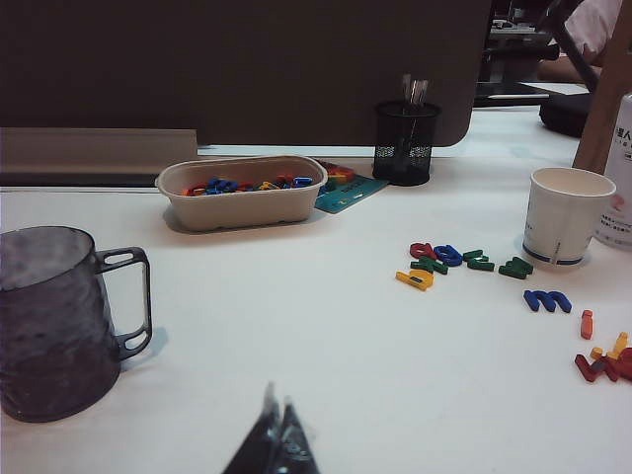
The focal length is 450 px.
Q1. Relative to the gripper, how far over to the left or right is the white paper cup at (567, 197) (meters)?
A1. It's 0.214 meters right.

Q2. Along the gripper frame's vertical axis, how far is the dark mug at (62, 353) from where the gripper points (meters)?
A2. The gripper's vertical error to the dark mug at (62, 353), expressed in its own frame, is 0.111 meters down.

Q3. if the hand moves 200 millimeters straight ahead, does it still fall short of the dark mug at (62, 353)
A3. No.

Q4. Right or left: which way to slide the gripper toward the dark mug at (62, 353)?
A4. Left for the dark mug at (62, 353).

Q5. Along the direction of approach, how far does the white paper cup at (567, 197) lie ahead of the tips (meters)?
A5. The white paper cup at (567, 197) is 0.291 meters ahead.

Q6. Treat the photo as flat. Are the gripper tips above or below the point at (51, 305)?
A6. In the photo, the gripper tips are below the point at (51, 305).

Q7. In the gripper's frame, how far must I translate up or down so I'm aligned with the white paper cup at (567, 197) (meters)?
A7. The up/down offset of the white paper cup at (567, 197) from the tool axis, in the tool frame, is 0.093 meters down.

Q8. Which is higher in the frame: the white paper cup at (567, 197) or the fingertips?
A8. In the frame, the white paper cup at (567, 197) appears higher than the fingertips.

